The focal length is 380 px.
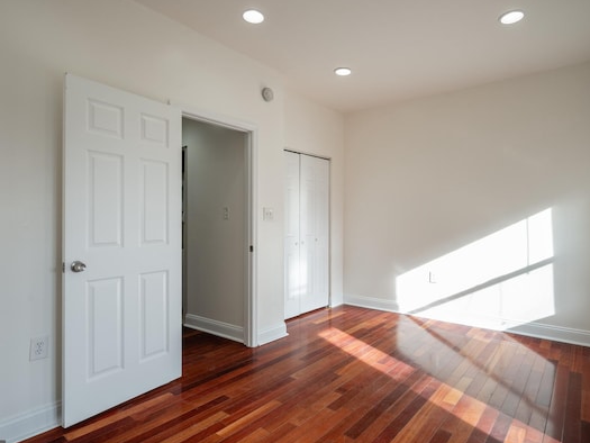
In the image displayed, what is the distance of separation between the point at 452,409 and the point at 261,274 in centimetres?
187

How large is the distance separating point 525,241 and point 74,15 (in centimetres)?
422

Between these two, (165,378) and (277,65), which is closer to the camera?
(165,378)

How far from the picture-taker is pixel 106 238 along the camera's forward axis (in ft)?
7.47

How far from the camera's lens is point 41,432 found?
203 centimetres

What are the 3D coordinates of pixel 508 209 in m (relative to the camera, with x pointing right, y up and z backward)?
(2.20, 0.12, -3.95)

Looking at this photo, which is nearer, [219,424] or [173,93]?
[219,424]

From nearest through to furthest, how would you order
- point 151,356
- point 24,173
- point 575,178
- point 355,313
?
point 24,173 < point 151,356 < point 575,178 < point 355,313

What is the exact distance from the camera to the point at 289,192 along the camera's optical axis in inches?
173

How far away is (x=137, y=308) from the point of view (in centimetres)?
246

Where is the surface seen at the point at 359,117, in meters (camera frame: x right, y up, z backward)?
(0.85, 1.38, -5.05)

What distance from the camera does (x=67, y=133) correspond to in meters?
2.08

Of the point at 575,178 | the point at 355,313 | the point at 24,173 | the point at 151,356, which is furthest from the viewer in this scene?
the point at 355,313

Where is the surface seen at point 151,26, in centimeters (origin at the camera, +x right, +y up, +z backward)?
(-101, 136, -264)

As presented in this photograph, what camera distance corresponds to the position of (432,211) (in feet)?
14.6

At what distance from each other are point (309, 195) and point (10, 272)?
3.25 meters

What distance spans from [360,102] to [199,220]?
2451 millimetres

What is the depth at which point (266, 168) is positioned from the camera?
3.60 m

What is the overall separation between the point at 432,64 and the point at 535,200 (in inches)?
66.3

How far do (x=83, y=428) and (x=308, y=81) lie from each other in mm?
3535

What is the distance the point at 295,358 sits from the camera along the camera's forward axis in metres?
3.20

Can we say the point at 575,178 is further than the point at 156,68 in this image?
Yes

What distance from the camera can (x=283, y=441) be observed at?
1.99m
